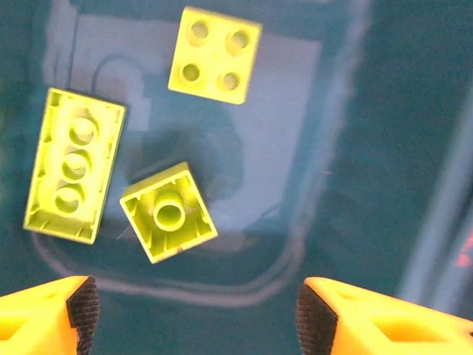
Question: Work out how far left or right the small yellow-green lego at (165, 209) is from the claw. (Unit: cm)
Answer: 1.4 centimeters to the left

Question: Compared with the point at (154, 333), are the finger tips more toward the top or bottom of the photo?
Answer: Top

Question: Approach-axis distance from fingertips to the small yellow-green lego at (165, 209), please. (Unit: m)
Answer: About 0.061 meters

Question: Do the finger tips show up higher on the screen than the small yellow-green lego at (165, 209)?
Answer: No

